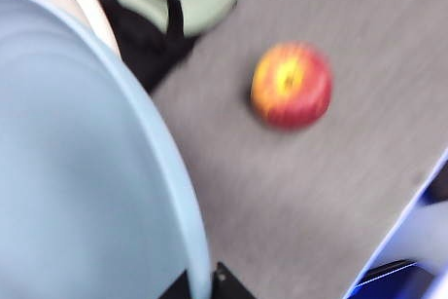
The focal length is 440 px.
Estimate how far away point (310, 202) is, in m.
0.404
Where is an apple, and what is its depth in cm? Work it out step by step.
Position in the image: (291, 88)
Opposite edges: (287, 128), (296, 43)
Size in the image = √((296 - 287)² + (128 - 43)²) = 85 px
True size ≈ 7.8 cm
Depth = focal length · true size / size in the image = 440 · 7.8 / 85 = 40.4 cm
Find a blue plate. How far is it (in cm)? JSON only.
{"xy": [45, 217], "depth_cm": 18.9}
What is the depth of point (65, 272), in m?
0.184
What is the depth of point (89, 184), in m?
0.170
